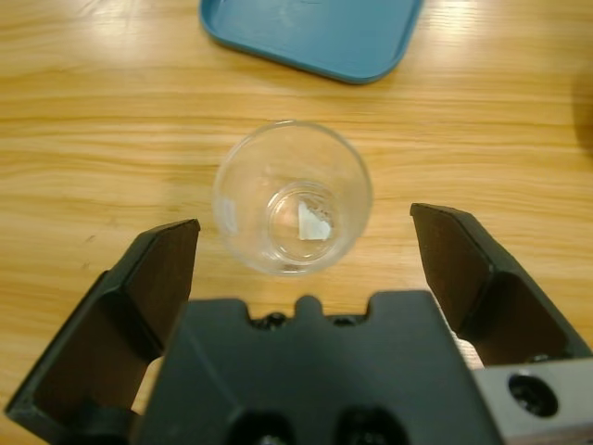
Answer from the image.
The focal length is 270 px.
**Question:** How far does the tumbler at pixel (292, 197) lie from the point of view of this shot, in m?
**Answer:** 0.203 meters

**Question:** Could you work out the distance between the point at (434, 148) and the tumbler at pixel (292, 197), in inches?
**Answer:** 4.3 inches

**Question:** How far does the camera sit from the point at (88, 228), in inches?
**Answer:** 8.5 inches

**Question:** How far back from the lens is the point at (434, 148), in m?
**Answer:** 0.202 meters

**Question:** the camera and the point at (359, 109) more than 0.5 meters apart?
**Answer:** No

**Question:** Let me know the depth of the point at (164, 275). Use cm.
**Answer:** 9.0 centimeters

